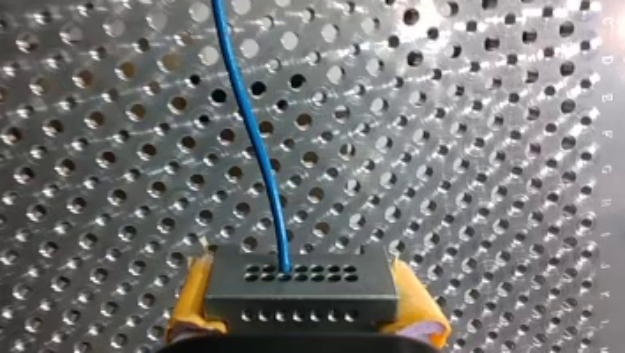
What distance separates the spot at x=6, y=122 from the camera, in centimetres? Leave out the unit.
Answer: 25.2
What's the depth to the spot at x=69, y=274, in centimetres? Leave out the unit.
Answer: 27.3
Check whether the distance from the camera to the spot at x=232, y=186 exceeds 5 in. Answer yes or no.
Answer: yes
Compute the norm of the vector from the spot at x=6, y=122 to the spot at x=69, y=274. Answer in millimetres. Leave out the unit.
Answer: 82
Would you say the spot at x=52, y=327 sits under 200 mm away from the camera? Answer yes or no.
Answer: no
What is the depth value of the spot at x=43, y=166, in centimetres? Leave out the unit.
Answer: 25.9
